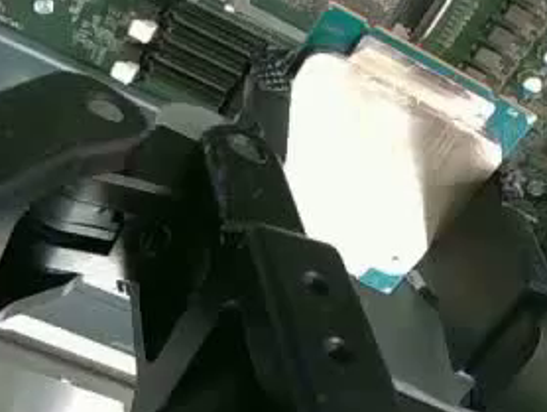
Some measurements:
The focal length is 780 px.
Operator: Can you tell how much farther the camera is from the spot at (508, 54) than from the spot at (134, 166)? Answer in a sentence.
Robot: The spot at (508, 54) is more remote from the camera than the spot at (134, 166) by 0.207 m.
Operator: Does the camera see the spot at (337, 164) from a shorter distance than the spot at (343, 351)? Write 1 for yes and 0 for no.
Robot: 0
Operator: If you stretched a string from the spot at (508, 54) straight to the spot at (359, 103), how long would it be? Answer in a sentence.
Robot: The straight-line distance between the spot at (508, 54) and the spot at (359, 103) is 0.201 m.
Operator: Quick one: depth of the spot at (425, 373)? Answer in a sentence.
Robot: The distance between the lens and the spot at (425, 373) is 0.298 m.
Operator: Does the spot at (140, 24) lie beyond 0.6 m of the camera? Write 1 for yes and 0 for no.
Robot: 0
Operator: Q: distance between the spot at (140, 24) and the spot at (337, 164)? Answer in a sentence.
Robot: The segment joining the spot at (140, 24) and the spot at (337, 164) has a length of 0.188 m.
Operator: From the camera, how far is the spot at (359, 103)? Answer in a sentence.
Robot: The range from the camera to the spot at (359, 103) is 0.137 m.
